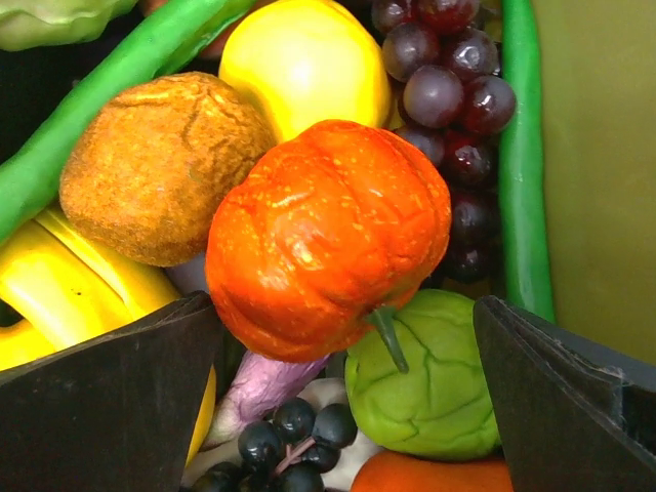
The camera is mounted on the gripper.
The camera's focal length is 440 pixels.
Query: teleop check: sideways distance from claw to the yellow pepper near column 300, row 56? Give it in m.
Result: 0.016 metres left
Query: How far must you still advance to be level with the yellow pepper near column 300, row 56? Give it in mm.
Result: around 63 millimetres
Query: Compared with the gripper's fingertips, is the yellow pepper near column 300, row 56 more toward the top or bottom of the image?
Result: top
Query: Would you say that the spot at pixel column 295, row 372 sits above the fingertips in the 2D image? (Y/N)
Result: N
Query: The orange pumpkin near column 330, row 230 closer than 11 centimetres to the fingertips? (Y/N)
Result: Y
